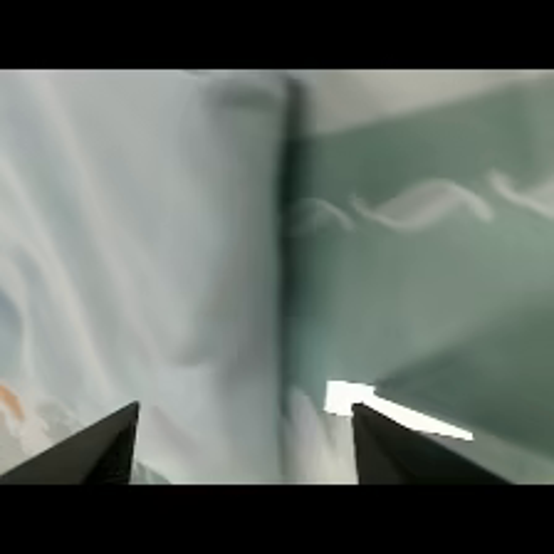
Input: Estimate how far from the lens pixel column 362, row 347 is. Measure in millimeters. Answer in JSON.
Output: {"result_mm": 179}
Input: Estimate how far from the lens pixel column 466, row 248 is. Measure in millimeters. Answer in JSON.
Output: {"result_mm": 139}
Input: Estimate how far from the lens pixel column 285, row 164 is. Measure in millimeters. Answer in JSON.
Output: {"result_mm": 168}
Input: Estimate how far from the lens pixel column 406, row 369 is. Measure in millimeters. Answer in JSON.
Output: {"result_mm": 170}
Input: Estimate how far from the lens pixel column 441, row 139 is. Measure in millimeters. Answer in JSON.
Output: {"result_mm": 132}
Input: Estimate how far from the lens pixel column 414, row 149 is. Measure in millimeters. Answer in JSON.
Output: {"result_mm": 138}
